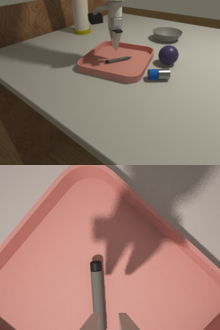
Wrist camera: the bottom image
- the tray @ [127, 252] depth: 6in
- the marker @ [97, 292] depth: 5in
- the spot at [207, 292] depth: 6in
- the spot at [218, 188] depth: 6in
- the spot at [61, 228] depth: 5in
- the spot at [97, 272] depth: 5in
